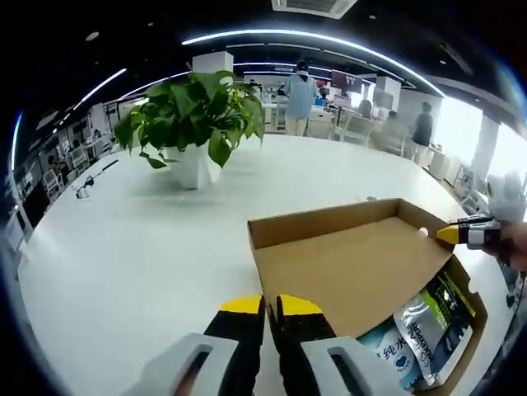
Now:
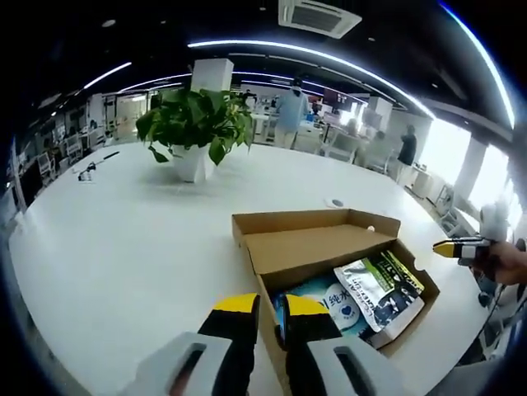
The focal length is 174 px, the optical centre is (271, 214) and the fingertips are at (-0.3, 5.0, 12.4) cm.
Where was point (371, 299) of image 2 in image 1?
[429, 346]
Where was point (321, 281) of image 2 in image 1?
[378, 331]
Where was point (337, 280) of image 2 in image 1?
[394, 326]
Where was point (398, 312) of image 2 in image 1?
[451, 352]
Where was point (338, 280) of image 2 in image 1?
[396, 325]
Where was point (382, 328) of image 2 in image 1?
[435, 377]
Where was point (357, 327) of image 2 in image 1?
[409, 378]
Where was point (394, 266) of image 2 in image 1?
[450, 290]
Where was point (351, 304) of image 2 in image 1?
[406, 353]
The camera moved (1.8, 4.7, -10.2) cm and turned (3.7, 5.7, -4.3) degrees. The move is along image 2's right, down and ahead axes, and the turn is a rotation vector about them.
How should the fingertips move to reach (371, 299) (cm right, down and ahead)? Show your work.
Same point in image 1: (429, 346)
Lens distortion: too large to triangulate
Depth by eye ≈ 19.6 cm
Right of the camera ≈ 14.1 cm
Down from the camera ≈ 12.0 cm
From the fingertips = (right, down, depth) - fingertips = (14.1, 12.0, 19.6) - (-0.3, 5.0, 12.4) = (14.4, 7.0, 7.2) cm
Would closing now pinch that exact spot? no
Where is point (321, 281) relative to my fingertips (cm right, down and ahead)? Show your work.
Same point in image 1: (378, 331)
Lens distortion: too large to triangulate
Depth by eye ≈ 23.8 cm
Right of the camera ≈ 7.4 cm
Down from the camera ≈ 10.0 cm
From the fingertips = (right, down, depth) - fingertips = (7.4, 10.0, 23.8) - (-0.3, 5.0, 12.4) = (7.7, 5.0, 11.4) cm
Would closing now pinch that exact spot? no
